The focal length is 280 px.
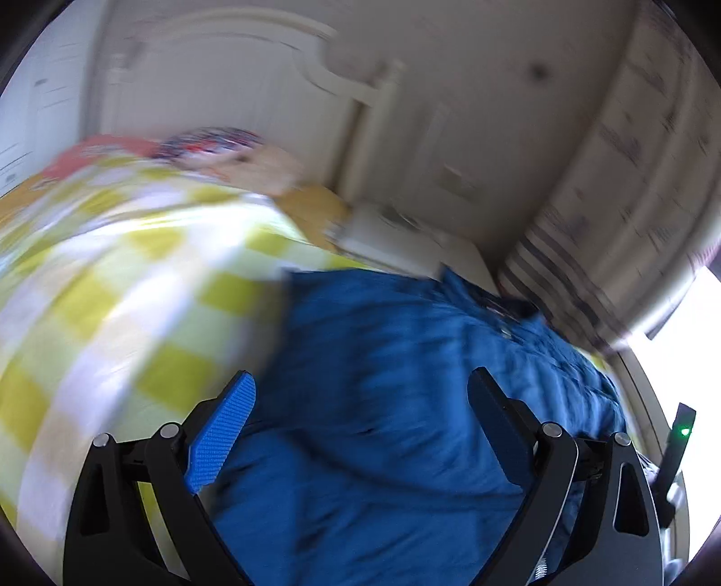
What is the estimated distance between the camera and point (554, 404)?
21.4 centimetres

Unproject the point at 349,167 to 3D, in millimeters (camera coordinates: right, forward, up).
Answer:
(-40, 927, 472)

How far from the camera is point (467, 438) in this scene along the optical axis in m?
0.172

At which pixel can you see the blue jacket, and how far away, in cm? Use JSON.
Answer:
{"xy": [383, 406], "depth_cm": 16.6}

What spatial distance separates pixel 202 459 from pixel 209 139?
0.888m

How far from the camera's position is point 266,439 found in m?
0.154

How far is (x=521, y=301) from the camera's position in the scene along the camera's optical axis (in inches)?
16.55

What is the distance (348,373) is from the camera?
0.594 ft

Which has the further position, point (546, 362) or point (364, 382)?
point (546, 362)

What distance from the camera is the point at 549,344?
354mm

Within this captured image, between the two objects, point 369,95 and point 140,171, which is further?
point 369,95

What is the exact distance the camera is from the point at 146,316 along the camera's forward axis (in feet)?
0.622

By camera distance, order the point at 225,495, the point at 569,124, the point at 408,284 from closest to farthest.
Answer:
the point at 225,495 < the point at 408,284 < the point at 569,124

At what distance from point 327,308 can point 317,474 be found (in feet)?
0.416

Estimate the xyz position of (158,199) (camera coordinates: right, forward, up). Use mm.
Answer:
(-238, 252, 119)

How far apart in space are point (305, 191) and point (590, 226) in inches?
37.75

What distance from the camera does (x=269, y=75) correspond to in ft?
2.403

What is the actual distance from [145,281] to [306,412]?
0.618 ft
